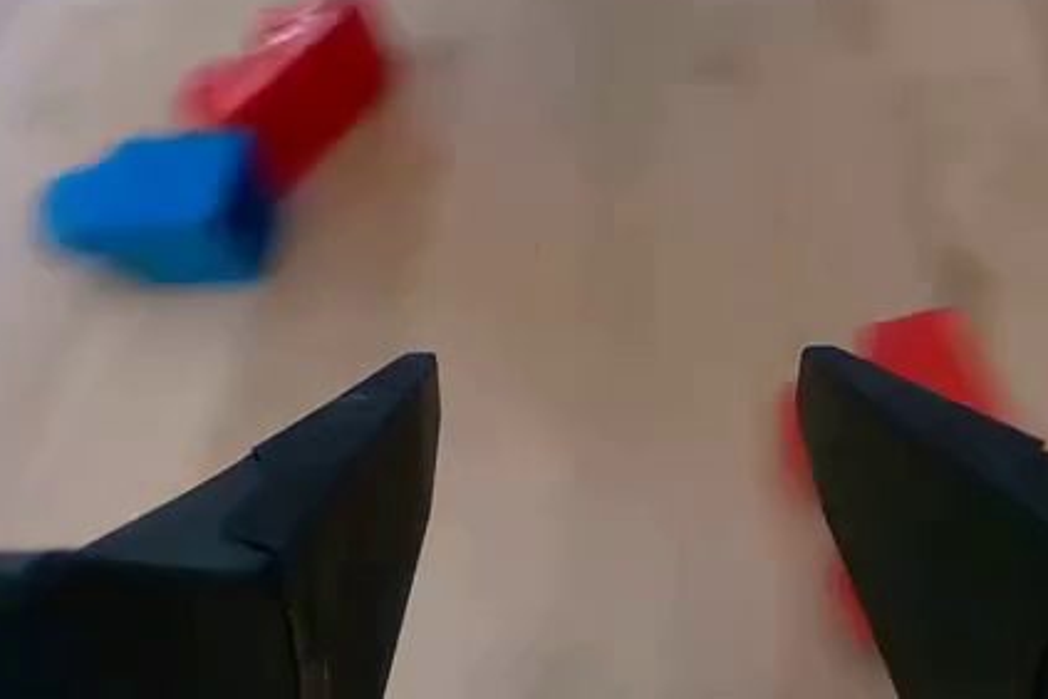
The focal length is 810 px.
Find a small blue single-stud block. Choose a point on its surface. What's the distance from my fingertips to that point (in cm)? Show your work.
Where the fingertips would meet: pixel (616, 401), depth ≈ 11.0 cm
Small blue single-stud block: pixel (164, 211), depth ≈ 21.0 cm
Ahead = object depth - fingertip depth = 21.0 - 11.0 = 10.0 cm
Right of the fingertips ≈ -10.9 cm
Down from the fingertips ≈ -3.2 cm
Total distance = √(ahead² + right² + down²) = √(10.0² + (-10.9)² + (-3.2)²) = 15.1 cm
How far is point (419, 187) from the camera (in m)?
0.249
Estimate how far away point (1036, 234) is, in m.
0.218
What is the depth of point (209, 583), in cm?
5.2
